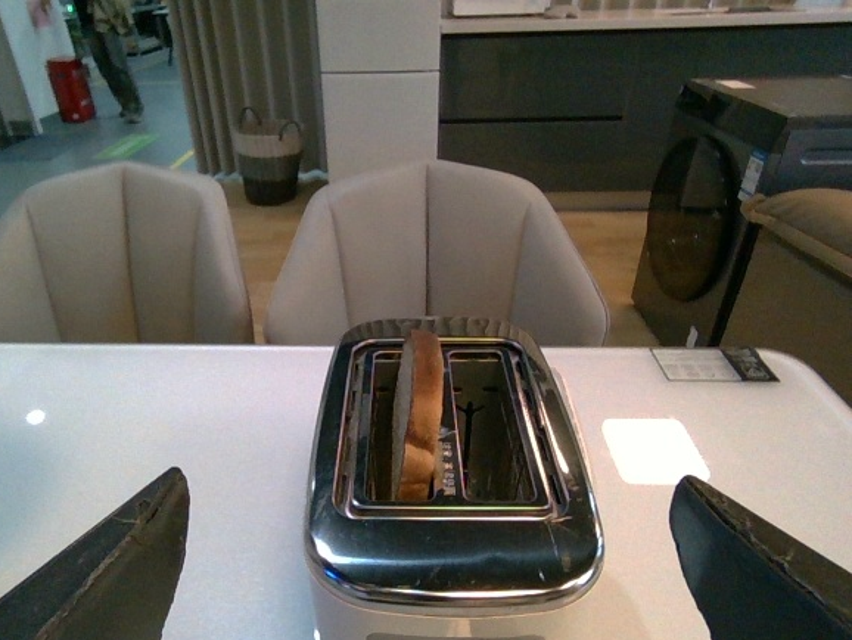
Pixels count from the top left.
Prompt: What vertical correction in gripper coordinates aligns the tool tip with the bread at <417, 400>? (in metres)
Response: Down by 0.110 metres.

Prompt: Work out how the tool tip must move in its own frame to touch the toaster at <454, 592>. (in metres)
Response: Right by 0.025 metres / down by 0.149 metres / forward by 0.097 metres.

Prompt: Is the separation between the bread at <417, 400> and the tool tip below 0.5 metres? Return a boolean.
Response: True

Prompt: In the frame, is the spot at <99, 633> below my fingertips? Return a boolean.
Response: True.

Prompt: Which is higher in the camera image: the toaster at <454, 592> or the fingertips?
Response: The fingertips.

